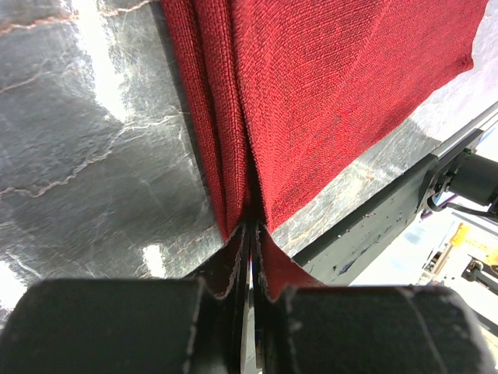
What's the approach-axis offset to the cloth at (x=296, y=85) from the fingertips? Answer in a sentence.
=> The remaining forward travel before the fingers are even with the cloth at (x=296, y=85) is 1.3 in.
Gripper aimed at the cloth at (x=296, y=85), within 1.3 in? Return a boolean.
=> false
